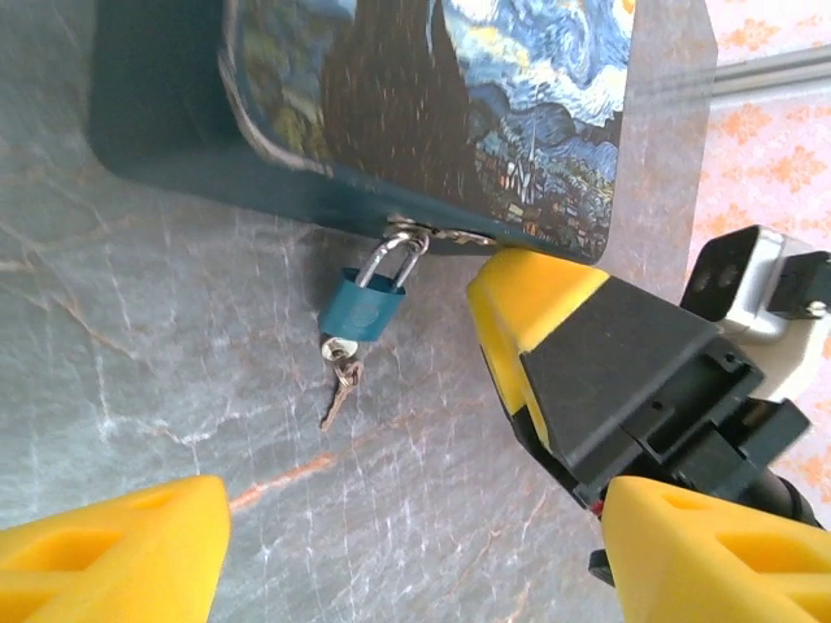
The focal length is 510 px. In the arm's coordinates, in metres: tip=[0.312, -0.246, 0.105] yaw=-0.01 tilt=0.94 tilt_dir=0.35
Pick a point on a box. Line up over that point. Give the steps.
Box: at (520, 105)
Where the gripper would land: (168, 401)
Offset right in the picture ~ 0.072 m
Offset up in the picture ~ 0.084 m
Picture right, in the arm's axes = (cos(yaw), sin(yaw)) = (cos(-0.01), sin(-0.01)) = (1.000, -0.010)
Picture up, in the arm's axes = (-sin(yaw), cos(yaw)) = (0.010, 1.000)
Move = offset right * picture right + offset up * picture up = 0.072 * (1.000, -0.010) + 0.084 * (0.010, 1.000) = (0.073, 0.083) m
New position = tip + move = (0.312, -0.246) + (0.073, 0.083) = (0.385, -0.163) m
Length of the move = sqrt(0.073**2 + 0.083**2) = 0.111 m
Lined up before the move (within 0.02 m)? 0.111 >= 0.02, so no
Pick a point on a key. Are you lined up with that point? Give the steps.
Key: at (340, 377)
Where the gripper would land: (168, 401)
Offset right in the picture ~ 0.069 m
Offset up in the picture ~ -0.008 m (measured in the arm's xy plane; from this camera angle, the point appears above the landing spot)
Picture right, in the arm's axes = (cos(yaw), sin(yaw)) = (cos(-0.01), sin(-0.01)) = (1.000, -0.010)
Picture up, in the arm's axes = (-sin(yaw), cos(yaw)) = (0.010, 1.000)
Move = offset right * picture right + offset up * picture up = 0.069 * (1.000, -0.010) + (-0.008) * (0.010, 1.000) = (0.069, -0.009) m
New position = tip + move = (0.312, -0.246) + (0.069, -0.009) = (0.381, -0.255) m
Length of the move = sqrt(0.069**2 + (-0.009)**2) = 0.070 m
Lined up (within 0.02 m)? 0.070 >= 0.02, so no
